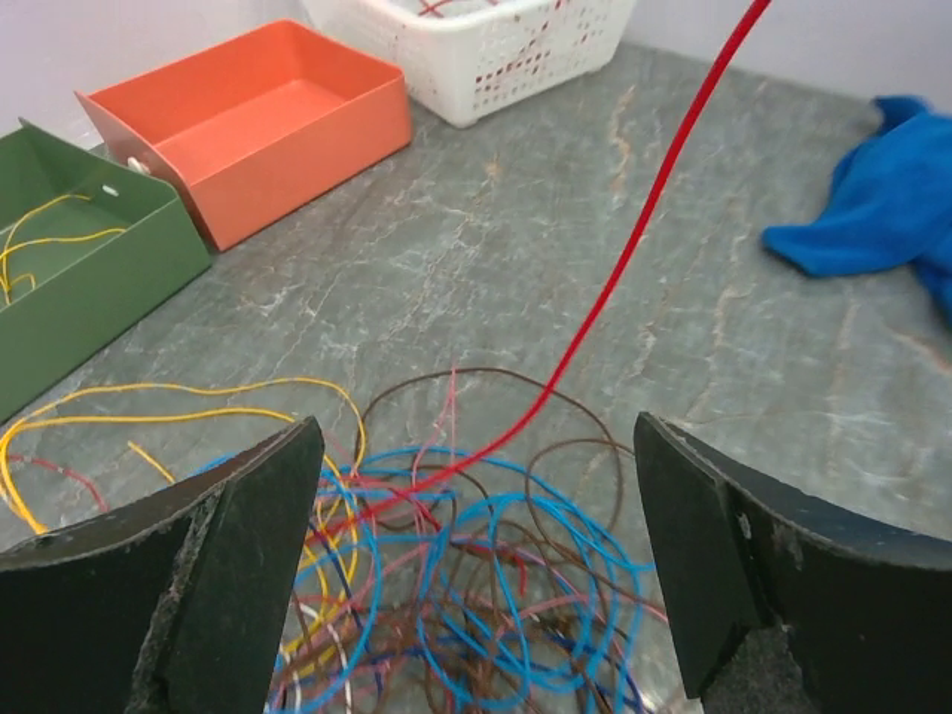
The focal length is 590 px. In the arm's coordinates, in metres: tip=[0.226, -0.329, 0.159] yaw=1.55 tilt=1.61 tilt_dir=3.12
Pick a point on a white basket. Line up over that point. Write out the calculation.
White basket: at (470, 63)
Spot straight below the gripper: (502, 615)
Gap right in the image ≈ -0.013 m
Gap up in the image ≈ 0.387 m
Image right, in the arm's axes = (cos(yaw), sin(yaw)) = (cos(1.55), sin(1.55)) = (0.021, 1.000)
Image up, in the arm's axes = (-sin(yaw), cos(yaw)) = (-1.000, 0.021)
Move = gap right × image right + gap up × image up = -0.013 × (0.021, 1.000) + 0.387 × (-1.000, 0.021) = (-0.387, -0.005) m
Target = tip + move = (0.226, -0.329) + (-0.387, -0.005) = (-0.161, -0.334) m
Length of the move = √((-0.387)² + (-0.005)²) = 0.387 m
Lined up to begin with (within 0.02 m)? 0.387 ≥ 0.02, so no
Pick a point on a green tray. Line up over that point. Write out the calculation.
Green tray: at (97, 286)
Spot straight below the gripper: (502, 615)
Gap right in the image ≈ -0.239 m
Gap up in the image ≈ 0.179 m
Image right, in the arm's axes = (cos(yaw), sin(yaw)) = (cos(1.55), sin(1.55)) = (0.021, 1.000)
Image up, in the arm's axes = (-sin(yaw), cos(yaw)) = (-1.000, 0.021)
Move = gap right × image right + gap up × image up = -0.239 × (0.021, 1.000) + 0.179 × (-1.000, 0.021) = (-0.184, -0.235) m
Target = tip + move = (0.226, -0.329) + (-0.184, -0.235) = (0.042, -0.564) m
Length of the move = √((-0.184)² + (-0.235)²) = 0.298 m
Lined up to begin with (within 0.02 m)? 0.298 ≥ 0.02, so no
